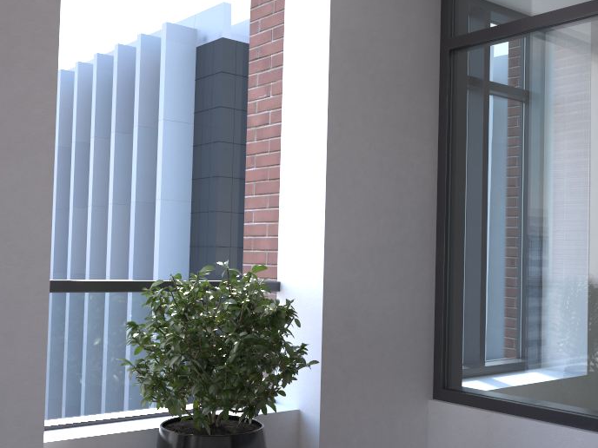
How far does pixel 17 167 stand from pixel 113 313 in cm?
85

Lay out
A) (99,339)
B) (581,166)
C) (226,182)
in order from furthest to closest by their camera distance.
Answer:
(226,182) > (581,166) > (99,339)

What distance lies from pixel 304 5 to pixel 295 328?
1582mm

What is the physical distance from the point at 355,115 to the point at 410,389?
55.9 inches

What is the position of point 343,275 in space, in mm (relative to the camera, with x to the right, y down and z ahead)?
(213, 246, 3666)

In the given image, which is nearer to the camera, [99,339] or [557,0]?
[99,339]

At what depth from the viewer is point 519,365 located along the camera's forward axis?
3.68m

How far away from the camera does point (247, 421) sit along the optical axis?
10.5 feet

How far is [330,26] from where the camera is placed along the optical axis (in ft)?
12.0

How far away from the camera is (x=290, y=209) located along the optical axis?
12.5 ft

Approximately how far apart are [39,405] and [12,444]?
0.51 ft

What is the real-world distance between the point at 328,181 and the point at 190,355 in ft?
3.81

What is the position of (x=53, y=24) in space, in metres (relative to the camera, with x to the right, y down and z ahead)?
(-0.89, -0.72, 2.79)

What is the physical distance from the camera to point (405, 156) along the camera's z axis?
3.95 metres

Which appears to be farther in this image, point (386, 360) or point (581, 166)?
point (386, 360)

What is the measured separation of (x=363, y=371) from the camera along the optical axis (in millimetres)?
3735

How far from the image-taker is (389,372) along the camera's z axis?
3849mm

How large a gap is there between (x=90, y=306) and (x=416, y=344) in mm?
1686

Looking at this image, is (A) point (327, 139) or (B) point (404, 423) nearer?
(A) point (327, 139)

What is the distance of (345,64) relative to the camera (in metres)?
3.70

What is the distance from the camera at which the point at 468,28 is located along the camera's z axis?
4.03m

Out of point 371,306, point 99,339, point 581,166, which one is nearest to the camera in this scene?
point 99,339

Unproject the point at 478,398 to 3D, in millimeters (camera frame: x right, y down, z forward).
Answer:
(893, 867, 3823)
